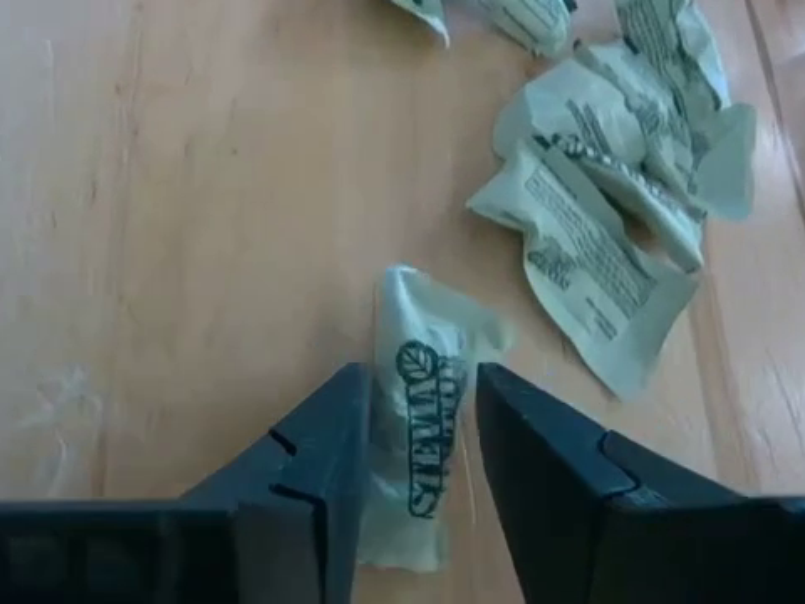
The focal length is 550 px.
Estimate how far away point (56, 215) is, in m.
0.109
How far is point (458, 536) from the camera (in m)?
0.108
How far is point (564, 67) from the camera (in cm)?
13.2
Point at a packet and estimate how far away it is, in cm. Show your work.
Location: (440, 334)
Opposite edges: (424, 571), (447, 287)
Size in the image = √((447 − 424)² + (571 − 287)²) = 285 px
Real size ≈ 5.4 cm
Depth = focal length × real size ÷ size in the image = 550 × 5.4 ÷ 285 = 10.4 cm
